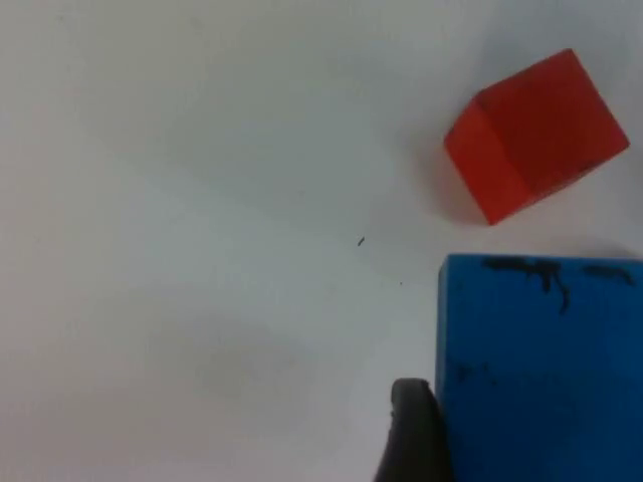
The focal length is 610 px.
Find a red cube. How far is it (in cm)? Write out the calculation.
Pixel: (541, 128)
Endpoints: (501, 82), (561, 186)
Size in the image = √((561 - 501)² + (186 - 82)²) = 120 px
Real size ≈ 4.9 cm
Distance = focal length · real size / size in the image = 610 · 4.9 / 120 = 24.9 cm
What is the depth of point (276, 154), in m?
0.294
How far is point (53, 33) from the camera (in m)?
0.302
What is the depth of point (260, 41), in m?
0.306
